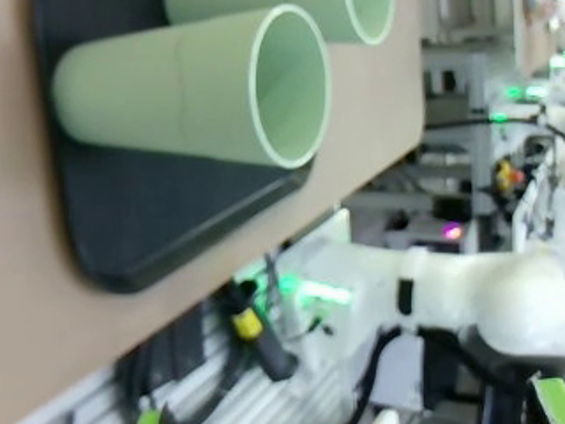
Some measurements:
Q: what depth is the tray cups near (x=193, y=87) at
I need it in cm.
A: 31.9 cm
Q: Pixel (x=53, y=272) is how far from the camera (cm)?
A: 40.4 cm
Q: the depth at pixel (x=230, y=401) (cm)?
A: 86.4 cm
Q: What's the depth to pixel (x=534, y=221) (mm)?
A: 2532 mm
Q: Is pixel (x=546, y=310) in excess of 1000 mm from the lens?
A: no
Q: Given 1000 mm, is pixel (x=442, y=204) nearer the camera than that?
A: no
